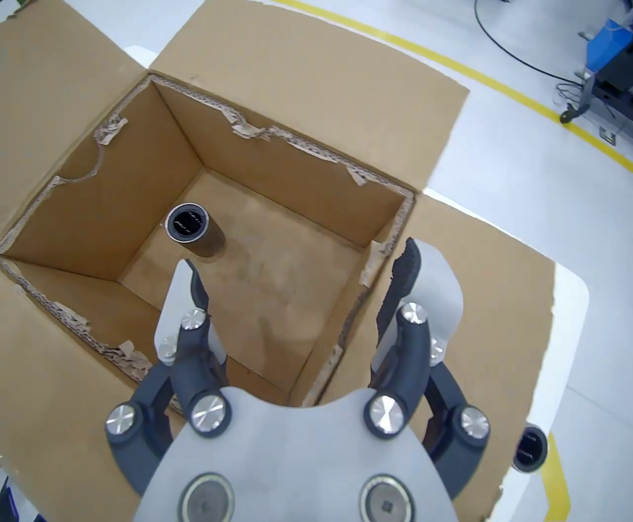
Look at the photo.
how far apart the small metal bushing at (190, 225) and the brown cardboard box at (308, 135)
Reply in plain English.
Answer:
Roughly 188mm in a straight line.
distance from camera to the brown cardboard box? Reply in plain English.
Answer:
Roughly 204mm.
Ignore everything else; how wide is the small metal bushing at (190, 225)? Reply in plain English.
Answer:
Something like 45mm.
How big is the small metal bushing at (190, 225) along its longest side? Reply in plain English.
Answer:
About 77mm.
